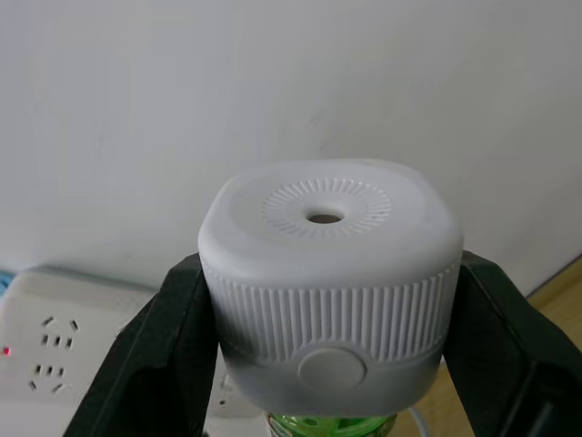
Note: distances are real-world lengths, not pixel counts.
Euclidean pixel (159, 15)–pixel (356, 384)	187 millimeters
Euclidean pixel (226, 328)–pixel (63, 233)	199 millimeters
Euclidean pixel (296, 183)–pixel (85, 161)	177 millimeters
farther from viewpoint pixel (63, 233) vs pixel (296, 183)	pixel (63, 233)
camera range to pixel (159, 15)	175 millimeters
